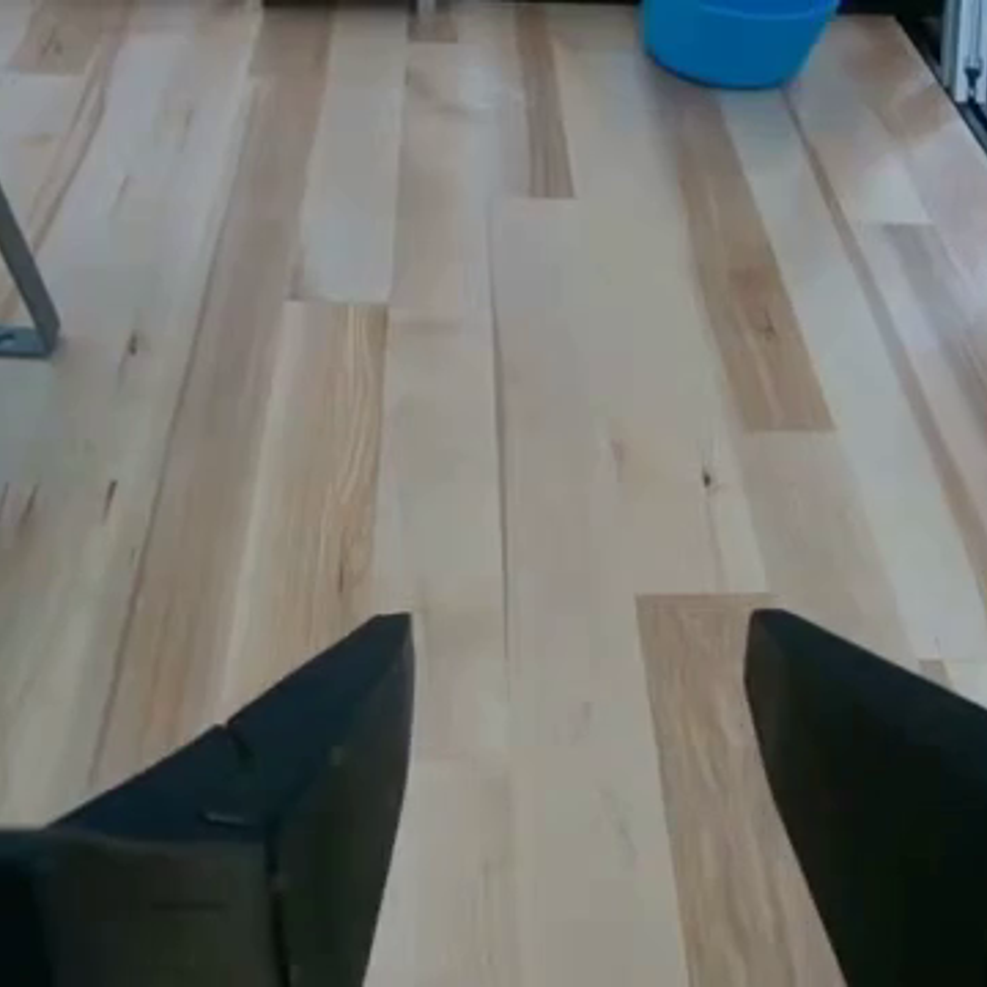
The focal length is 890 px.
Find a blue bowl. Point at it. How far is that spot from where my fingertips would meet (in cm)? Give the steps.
Where the fingertips would meet: pixel (590, 657), depth ≈ 11.0 cm
Blue bowl: pixel (736, 45), depth ≈ 48.3 cm
Ahead = object depth − fingertip depth = 48.3 − 11.0 = 37.3 cm
Right of the fingertips ≈ 11.5 cm
Down from the fingertips ≈ -26.9 cm
Total distance = √(ahead² + right² + down²) = √(37.3² + 11.5² + (-26.9)²) = 47.4 cm
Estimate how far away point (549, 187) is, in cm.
43.9
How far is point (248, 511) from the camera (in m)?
0.31
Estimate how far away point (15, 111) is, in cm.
45.8
